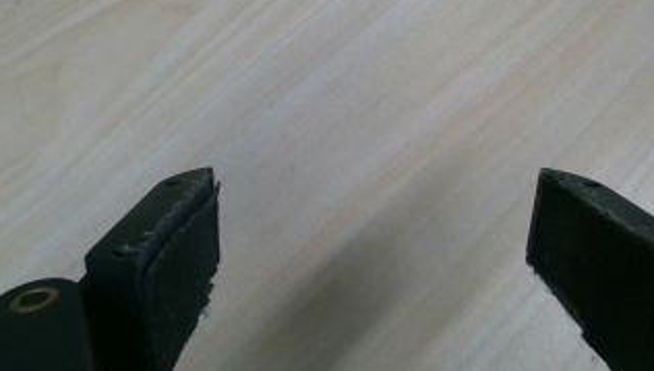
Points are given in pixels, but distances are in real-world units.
The straight-line distance between the spot at pixel x=520, y=345 and the spot at pixel x=1, y=233 is 7 inches.
Looking through the camera, the spot at pixel x=472, y=311 is about 6 inches away.
Seen from the camera, the spot at pixel x=373, y=284 lies at a depth of 6 inches.
The camera's distance to the spot at pixel x=435, y=179 comes out to 6 inches.
Seen from the camera, the spot at pixel x=292, y=67 lies at a depth of 6 inches.
In this image, the depth of the spot at pixel x=1, y=233 is roughly 6 inches.
